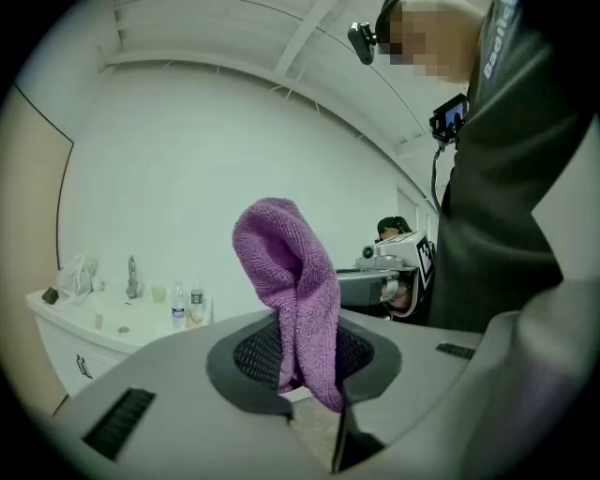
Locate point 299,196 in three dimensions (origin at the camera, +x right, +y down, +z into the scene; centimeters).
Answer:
(-0.4, -36.9, 114.9)

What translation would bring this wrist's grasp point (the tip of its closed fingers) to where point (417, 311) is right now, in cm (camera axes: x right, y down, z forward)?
(12.3, 2.6, 1.0)

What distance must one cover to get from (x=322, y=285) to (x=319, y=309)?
14 millimetres

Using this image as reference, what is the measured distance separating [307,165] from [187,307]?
1377 millimetres

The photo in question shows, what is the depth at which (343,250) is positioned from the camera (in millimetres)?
1383

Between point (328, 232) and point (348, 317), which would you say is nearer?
point (348, 317)

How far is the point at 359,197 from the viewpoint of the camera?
5.022 ft

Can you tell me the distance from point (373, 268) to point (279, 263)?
0.121 metres

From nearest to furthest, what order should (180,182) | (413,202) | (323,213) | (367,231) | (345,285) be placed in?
(345,285) → (180,182) → (323,213) → (367,231) → (413,202)

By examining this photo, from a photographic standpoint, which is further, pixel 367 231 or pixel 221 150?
pixel 367 231

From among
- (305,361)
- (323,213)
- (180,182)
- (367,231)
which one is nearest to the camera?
(305,361)

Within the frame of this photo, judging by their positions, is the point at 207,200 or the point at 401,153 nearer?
the point at 207,200

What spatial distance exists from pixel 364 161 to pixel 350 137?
1.202ft

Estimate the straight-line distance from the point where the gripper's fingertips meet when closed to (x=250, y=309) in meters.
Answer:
1.016

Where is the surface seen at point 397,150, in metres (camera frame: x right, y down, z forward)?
(1.561, -1.454, 1.785)

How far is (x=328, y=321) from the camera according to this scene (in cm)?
7.7

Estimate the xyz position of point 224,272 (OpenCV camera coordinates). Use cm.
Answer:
(-50.4, 21.3, 86.7)

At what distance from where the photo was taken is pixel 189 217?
76.2 centimetres

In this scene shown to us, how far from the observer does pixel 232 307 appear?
34.62 inches

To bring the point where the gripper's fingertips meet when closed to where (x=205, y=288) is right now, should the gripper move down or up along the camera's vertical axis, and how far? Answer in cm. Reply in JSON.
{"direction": "down", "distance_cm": 26.1}

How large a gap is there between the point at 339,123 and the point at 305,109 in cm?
51.3

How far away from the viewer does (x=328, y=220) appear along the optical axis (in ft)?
4.244

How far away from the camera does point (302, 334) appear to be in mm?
74

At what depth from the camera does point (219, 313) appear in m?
0.835

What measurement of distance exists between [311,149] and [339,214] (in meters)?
0.694

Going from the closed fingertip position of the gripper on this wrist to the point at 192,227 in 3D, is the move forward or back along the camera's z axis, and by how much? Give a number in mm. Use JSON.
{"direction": "forward", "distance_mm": 663}

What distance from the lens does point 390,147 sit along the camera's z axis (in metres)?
1.725
